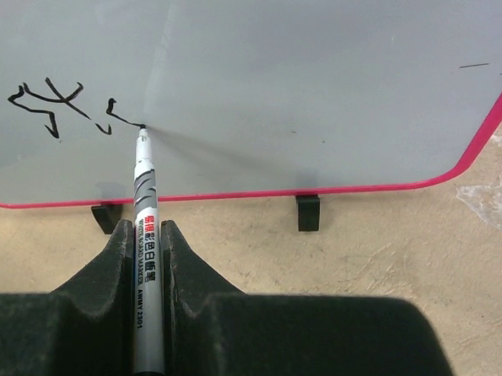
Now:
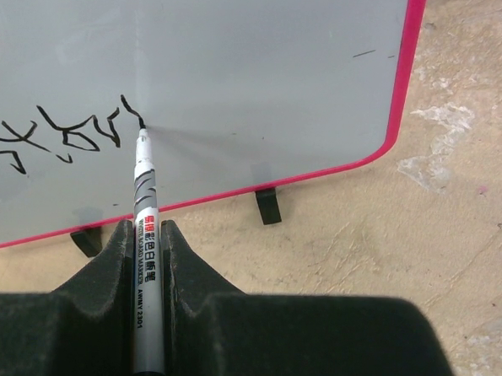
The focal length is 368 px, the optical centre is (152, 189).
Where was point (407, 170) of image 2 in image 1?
[466, 198]
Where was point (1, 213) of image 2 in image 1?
[23, 174]
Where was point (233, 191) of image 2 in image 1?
[271, 192]
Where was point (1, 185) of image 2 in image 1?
[29, 146]
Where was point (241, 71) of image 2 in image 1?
[328, 62]
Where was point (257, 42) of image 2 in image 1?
[358, 31]
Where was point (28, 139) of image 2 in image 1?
[69, 102]
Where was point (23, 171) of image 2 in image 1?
[56, 135]
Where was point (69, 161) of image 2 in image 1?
[108, 132]
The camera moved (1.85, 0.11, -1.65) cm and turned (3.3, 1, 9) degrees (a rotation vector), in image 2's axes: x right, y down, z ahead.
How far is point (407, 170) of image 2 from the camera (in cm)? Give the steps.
In image 1: (466, 198)
Lens distortion: too large to triangulate
Depth ≈ 24.3 cm
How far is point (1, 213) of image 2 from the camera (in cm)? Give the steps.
In image 1: (23, 174)
Lens distortion: small
Without the rotation = (23, 174) rotated by (-3.3, -1, -9) degrees = (17, 216)
Disparity in x = 17 − 1 = 16 px
Pixels from centre = 17 − 152 = -135 px
Depth = (focal length × move right − pixels from centre × move ahead) / disparity = (368 × 1.85 − (-135) × (-1.65)) / 16 = (680.8 − 222.75) / 16 = 458.05 / 16 = 28.6 cm
